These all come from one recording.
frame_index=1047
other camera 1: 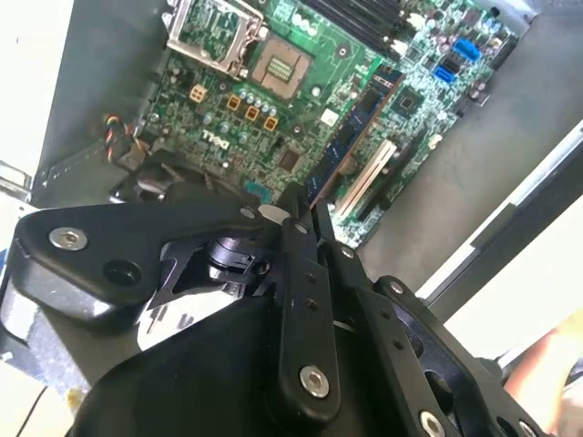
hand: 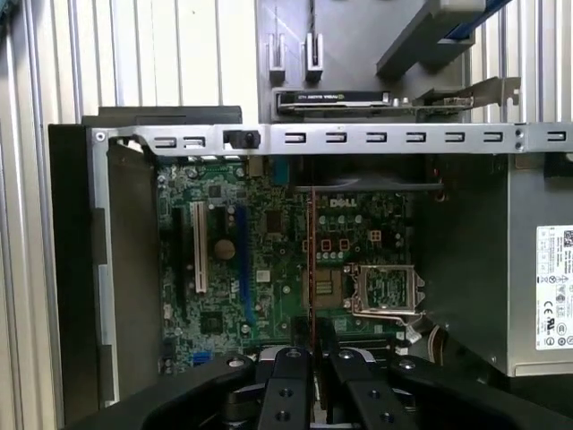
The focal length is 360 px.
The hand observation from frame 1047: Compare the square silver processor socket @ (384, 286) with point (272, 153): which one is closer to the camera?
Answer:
point (272, 153)
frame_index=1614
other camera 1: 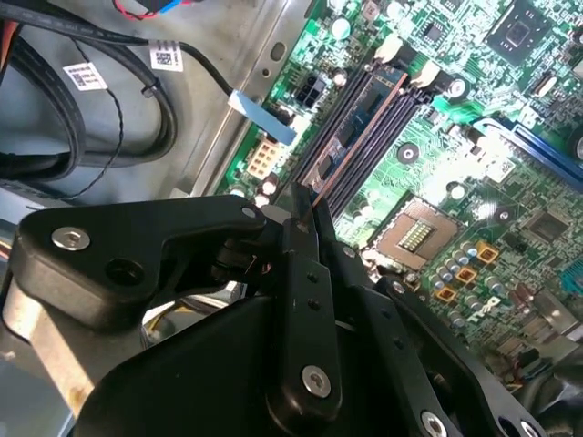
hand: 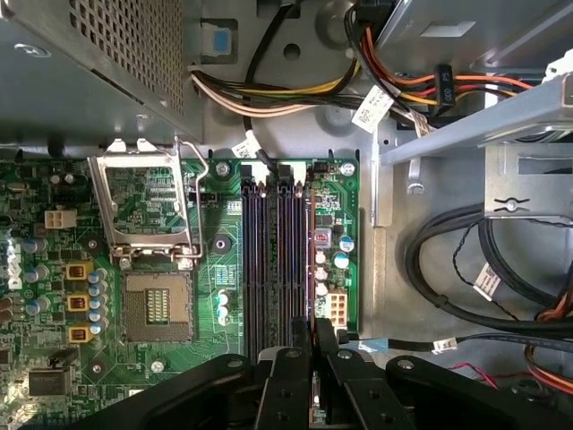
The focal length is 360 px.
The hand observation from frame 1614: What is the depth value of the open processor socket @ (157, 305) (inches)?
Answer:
8.1 inches
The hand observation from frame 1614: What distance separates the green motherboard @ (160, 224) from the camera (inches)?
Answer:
8.0 inches
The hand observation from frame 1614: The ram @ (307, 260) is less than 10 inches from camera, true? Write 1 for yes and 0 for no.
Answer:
1
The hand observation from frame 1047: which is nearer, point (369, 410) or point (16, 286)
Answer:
point (369, 410)
